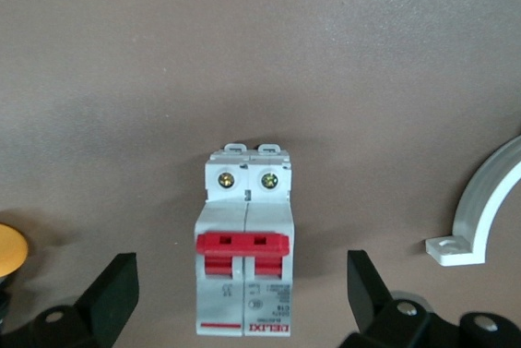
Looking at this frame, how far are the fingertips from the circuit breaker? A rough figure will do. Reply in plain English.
Estimated at 5 cm.
